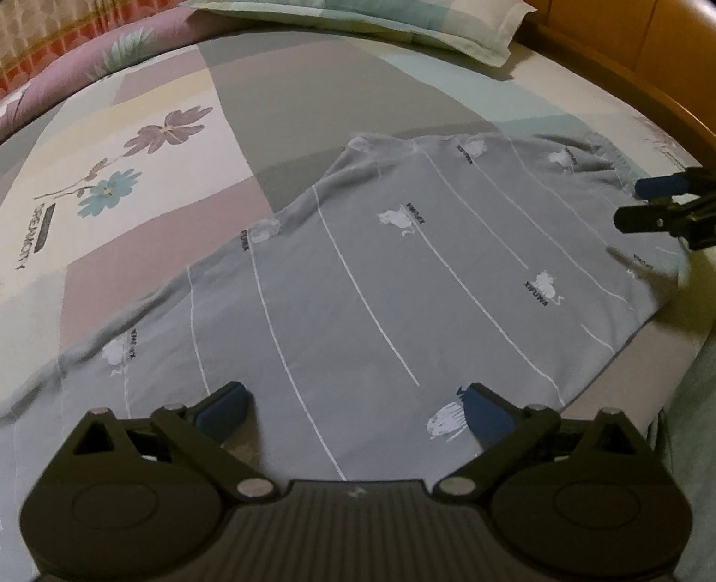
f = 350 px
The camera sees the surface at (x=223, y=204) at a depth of 229 mm.
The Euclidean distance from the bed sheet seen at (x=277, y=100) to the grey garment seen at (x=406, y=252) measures 264 mm.
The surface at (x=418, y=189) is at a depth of 229 mm.
